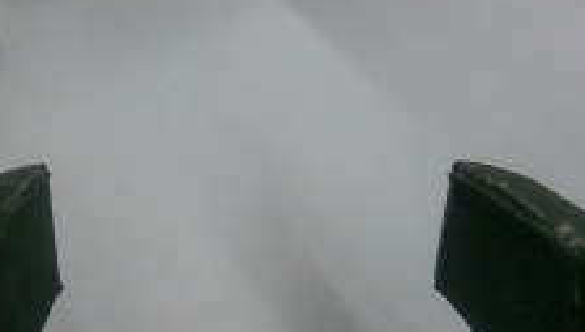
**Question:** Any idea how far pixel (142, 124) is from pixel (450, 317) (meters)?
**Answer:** ~0.114 meters

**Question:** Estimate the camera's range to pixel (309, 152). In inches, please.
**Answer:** Looks like 7.2 inches.

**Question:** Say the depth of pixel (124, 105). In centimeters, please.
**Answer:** About 19.7 centimeters from the camera.

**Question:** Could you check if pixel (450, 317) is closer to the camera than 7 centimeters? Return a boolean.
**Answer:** false

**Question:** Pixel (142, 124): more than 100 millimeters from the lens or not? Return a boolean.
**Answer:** true

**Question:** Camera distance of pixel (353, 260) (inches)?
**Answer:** It's 6.4 inches away.

